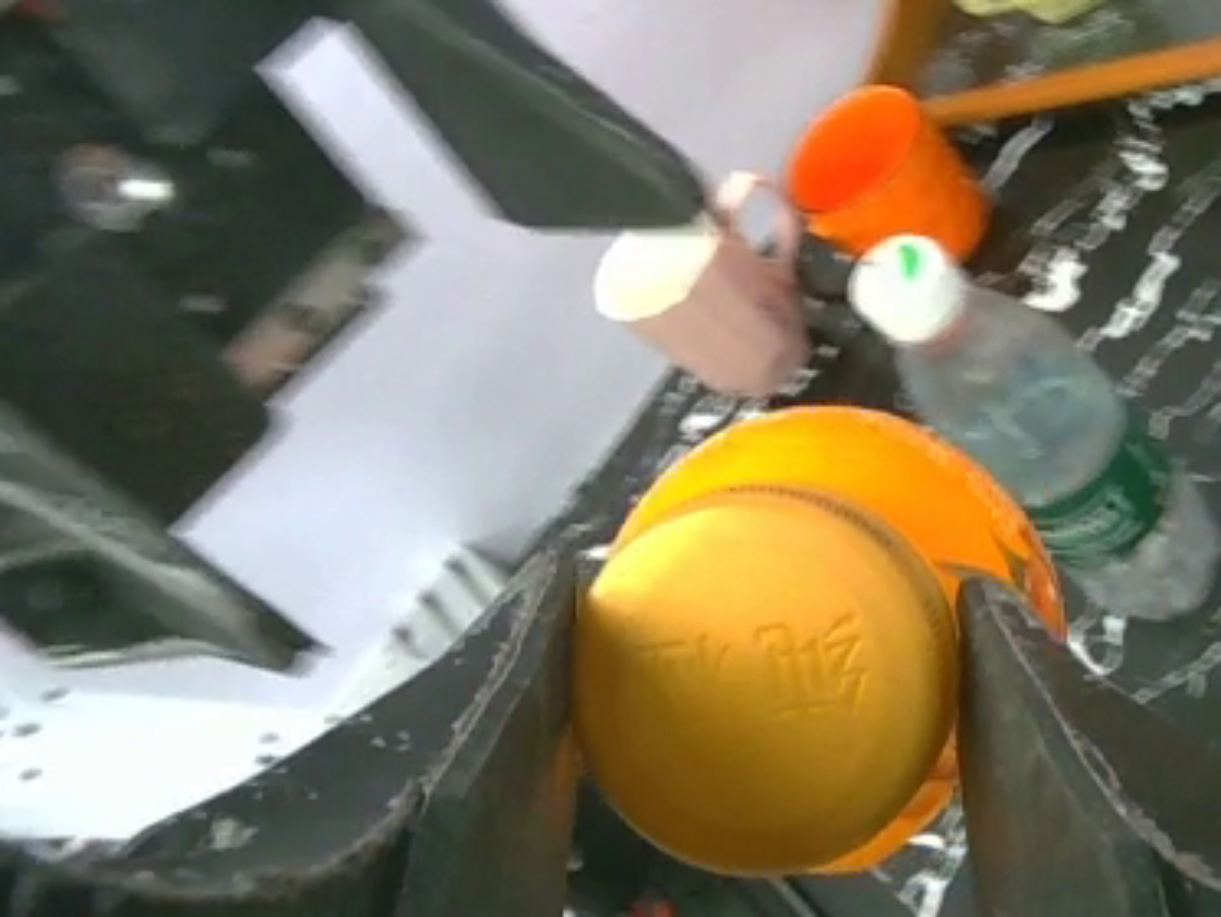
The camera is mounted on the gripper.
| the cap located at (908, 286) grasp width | 3.5cm |
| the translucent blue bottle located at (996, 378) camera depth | 43.5cm |
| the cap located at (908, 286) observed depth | 41.0cm |
